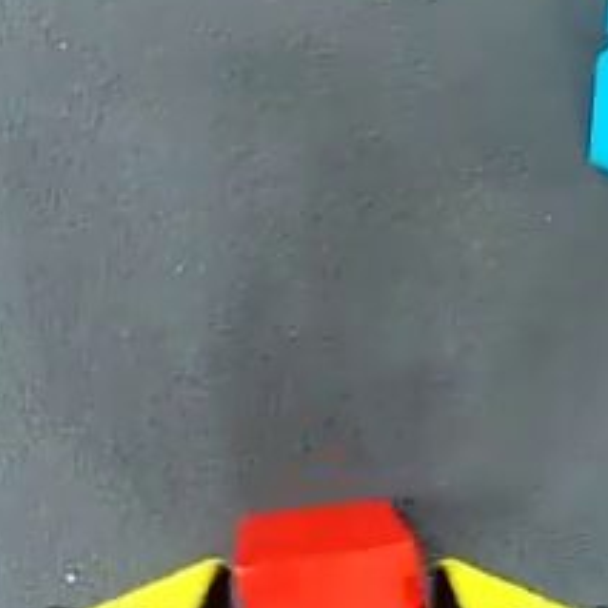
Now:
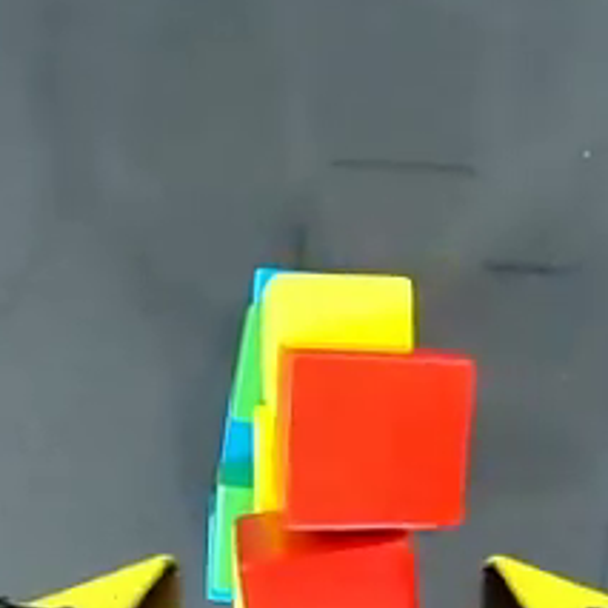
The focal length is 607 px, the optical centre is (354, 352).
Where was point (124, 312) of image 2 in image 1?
out of view
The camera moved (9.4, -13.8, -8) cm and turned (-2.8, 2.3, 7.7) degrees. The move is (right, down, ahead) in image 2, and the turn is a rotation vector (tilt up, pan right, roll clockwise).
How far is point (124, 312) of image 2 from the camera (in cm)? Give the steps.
In image 1: out of view, so can't triangulate
Depth by eye ≈ 19.9 cm
